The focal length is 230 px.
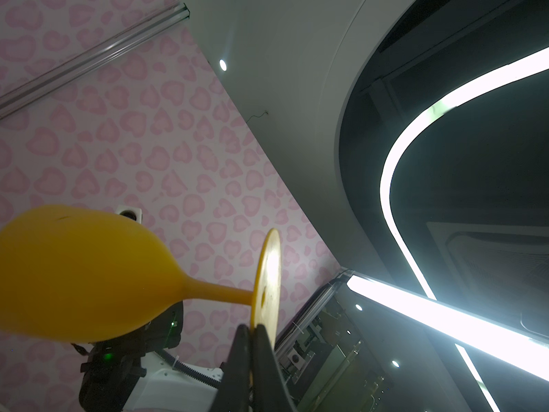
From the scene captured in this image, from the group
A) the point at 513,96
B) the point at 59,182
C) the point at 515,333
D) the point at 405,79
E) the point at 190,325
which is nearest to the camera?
the point at 515,333

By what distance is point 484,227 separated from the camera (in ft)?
5.91

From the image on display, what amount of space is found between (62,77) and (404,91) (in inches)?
87.14

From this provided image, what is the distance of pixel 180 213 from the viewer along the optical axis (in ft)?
2.33

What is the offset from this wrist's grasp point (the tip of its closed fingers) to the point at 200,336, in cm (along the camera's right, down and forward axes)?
(-23.4, 35.0, 64.0)

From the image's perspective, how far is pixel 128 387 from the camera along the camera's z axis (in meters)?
0.29

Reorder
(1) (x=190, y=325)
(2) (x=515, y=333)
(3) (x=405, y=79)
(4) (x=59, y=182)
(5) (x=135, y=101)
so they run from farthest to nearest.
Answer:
(3) (x=405, y=79)
(1) (x=190, y=325)
(5) (x=135, y=101)
(4) (x=59, y=182)
(2) (x=515, y=333)

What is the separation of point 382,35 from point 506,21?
2.154 ft

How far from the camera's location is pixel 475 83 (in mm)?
1257

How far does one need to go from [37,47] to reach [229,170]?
0.54 metres

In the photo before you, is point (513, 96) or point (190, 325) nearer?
point (190, 325)

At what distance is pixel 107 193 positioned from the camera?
61.6 centimetres

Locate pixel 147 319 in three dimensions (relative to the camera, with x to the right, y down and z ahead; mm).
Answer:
(-65, 54, 110)

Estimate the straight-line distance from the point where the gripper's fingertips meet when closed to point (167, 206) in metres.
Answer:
0.68

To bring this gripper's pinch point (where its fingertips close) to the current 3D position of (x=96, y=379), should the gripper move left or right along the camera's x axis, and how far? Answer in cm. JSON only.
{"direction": "left", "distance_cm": 21.4}

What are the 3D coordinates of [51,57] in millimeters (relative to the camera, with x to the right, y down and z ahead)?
(-543, -340, 504)

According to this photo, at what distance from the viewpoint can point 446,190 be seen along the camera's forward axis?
6.545 feet

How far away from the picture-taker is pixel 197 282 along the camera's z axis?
11.7 centimetres

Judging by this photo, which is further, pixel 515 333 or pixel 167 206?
pixel 167 206

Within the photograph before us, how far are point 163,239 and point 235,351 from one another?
0.70 m

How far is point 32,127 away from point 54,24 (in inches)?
9.87

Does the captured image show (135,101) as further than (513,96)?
No

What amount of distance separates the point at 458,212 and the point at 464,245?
0.898ft

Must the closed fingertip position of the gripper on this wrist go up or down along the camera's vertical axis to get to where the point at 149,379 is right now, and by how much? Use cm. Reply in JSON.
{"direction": "down", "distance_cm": 18.3}

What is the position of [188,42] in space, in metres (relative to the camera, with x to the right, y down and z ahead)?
(-0.276, -0.489, 0.709)

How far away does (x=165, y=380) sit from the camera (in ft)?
1.07

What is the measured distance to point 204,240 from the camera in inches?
29.29
